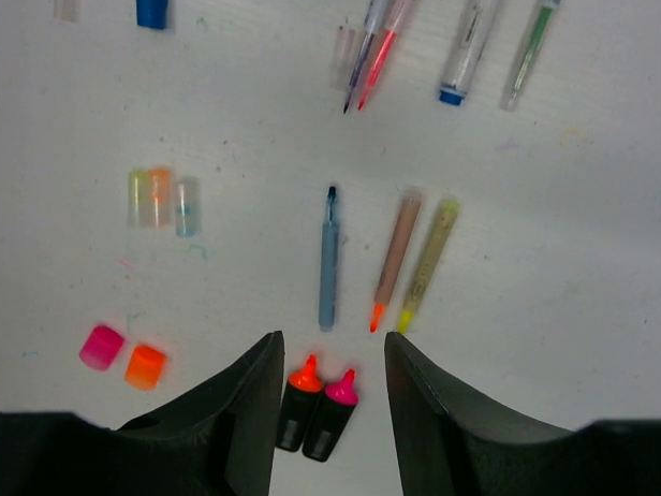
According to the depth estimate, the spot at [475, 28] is 22.7 cm from the camera.
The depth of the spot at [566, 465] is 3.7 cm.
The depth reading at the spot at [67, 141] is 28.8 cm.
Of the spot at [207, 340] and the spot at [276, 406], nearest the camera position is the spot at [276, 406].
